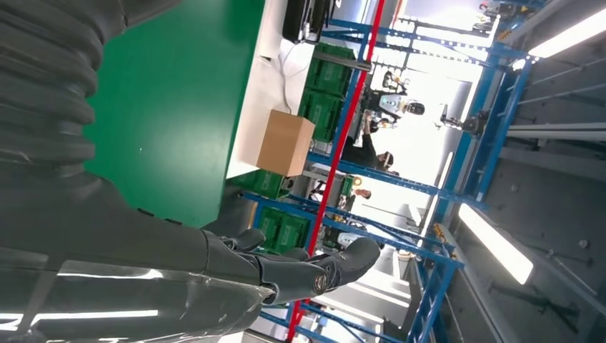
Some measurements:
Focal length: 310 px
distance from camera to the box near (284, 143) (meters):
1.05
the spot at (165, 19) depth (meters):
0.48
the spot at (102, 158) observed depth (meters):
0.45
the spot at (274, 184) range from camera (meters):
2.43
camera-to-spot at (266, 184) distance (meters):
2.44
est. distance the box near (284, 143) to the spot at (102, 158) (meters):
0.65
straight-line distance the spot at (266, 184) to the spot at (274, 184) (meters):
0.06
